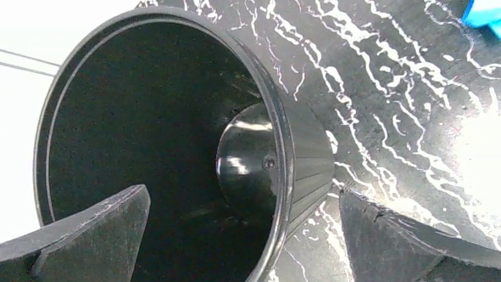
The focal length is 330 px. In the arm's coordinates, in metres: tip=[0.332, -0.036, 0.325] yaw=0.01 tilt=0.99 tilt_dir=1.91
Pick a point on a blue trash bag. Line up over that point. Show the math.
Blue trash bag: at (492, 7)
Where the gripper would land: (275, 187)
Gap right in the picture ≈ 0.150 m
Gap up in the picture ≈ 0.180 m
Picture right, in the arm's axes = (cos(yaw), sin(yaw)) = (cos(0.01), sin(0.01)) = (1.000, 0.010)
Picture up, in the arm's axes = (-sin(yaw), cos(yaw)) = (-0.010, 1.000)
Move = gap right × picture right + gap up × picture up = 0.150 × (1.000, 0.010) + 0.180 × (-0.010, 1.000) = (0.148, 0.181) m
New position = tip + move = (0.332, -0.036) + (0.148, 0.181) = (0.480, 0.145) m
Length of the move = √(0.148² + 0.181²) = 0.234 m
Lined up before moving (within 0.02 m)? 0.234 ≥ 0.02, so no
